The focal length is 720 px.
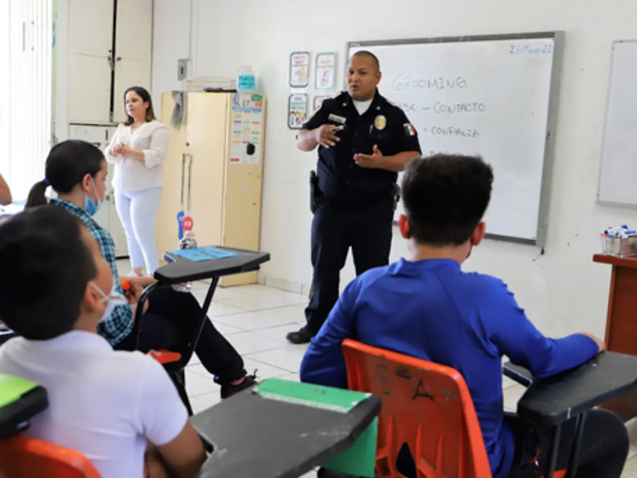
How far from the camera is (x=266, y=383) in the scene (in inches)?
50.6

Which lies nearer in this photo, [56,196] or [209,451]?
[209,451]

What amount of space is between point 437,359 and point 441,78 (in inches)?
133

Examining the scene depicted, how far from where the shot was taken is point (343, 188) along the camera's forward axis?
3728 millimetres

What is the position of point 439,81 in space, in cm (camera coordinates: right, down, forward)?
(76, -99, 449)

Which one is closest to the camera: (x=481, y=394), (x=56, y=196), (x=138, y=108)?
(x=481, y=394)

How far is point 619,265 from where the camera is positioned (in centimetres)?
288

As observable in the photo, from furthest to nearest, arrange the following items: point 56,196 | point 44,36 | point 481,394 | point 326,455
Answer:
point 44,36, point 56,196, point 481,394, point 326,455

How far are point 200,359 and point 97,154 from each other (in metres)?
0.79

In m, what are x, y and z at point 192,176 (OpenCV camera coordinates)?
(-1.01, -0.50, 5.79)

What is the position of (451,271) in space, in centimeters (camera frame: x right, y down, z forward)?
(26, 6, 141)

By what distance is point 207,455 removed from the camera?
3.59 feet

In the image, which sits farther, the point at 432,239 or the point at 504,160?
the point at 504,160

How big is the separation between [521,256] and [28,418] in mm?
3680

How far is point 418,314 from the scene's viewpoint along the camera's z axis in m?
1.39

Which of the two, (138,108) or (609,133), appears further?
(138,108)

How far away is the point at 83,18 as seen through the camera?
6.07 m

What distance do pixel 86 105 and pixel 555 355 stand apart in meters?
5.58

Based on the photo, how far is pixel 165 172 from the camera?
238 inches

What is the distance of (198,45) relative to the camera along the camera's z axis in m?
6.20

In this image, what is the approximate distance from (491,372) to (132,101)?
13.5 ft

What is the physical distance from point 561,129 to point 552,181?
293mm

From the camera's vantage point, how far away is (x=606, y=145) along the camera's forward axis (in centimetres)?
380
